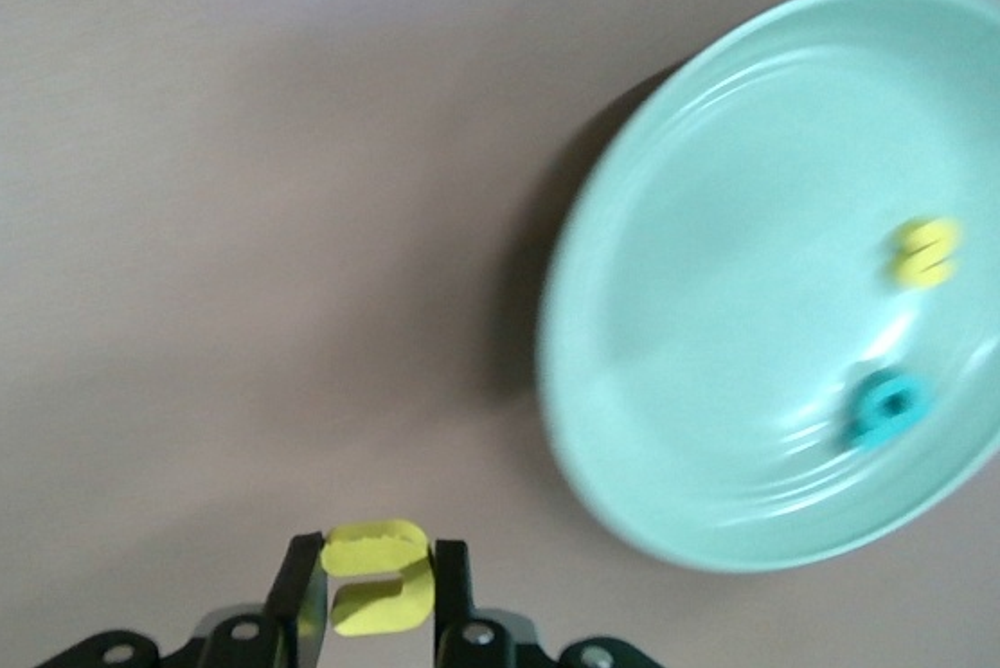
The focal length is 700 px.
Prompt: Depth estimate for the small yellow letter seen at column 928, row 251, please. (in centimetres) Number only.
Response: 24.3

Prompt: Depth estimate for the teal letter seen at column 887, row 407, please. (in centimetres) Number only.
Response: 26.6

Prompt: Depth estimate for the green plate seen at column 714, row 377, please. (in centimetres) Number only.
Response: 25.0

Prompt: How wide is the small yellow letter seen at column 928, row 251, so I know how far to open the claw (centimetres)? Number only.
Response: 1.9

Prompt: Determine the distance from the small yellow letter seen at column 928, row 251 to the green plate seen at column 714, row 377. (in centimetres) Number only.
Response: 8.6

